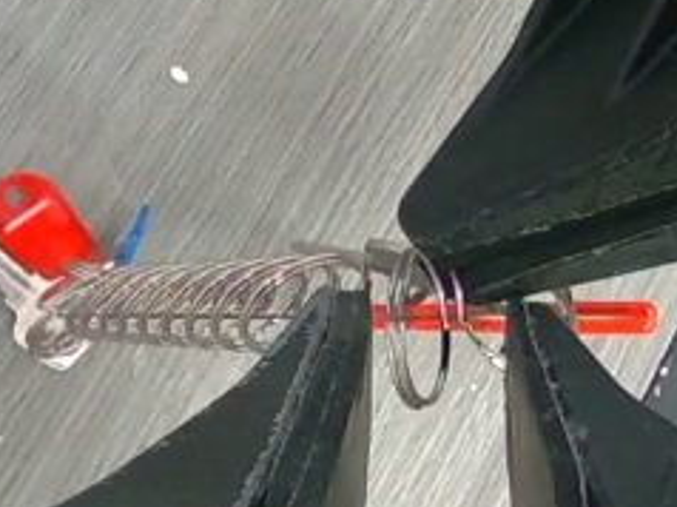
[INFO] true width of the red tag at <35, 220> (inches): 0.8
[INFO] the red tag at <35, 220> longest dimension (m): 0.031
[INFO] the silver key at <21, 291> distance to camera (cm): 30.8
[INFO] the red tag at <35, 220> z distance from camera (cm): 31.0
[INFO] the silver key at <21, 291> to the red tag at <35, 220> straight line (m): 0.020
